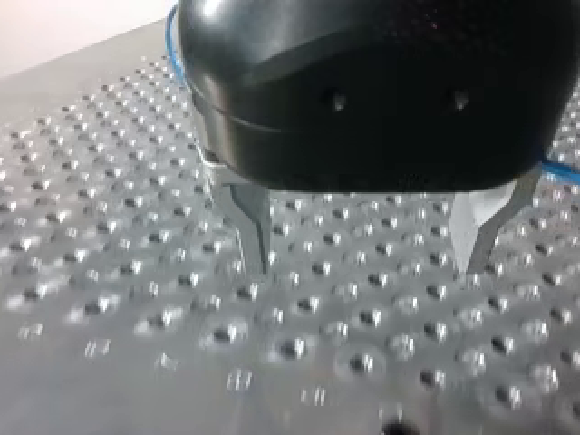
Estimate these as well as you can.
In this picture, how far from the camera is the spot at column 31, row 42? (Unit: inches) 54.8 inches
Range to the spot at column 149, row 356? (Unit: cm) 15.1 centimetres
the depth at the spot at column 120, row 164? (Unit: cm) 25.1 centimetres
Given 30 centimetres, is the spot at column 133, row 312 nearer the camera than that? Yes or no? yes
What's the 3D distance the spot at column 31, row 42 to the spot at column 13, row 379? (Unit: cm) 144.4 centimetres
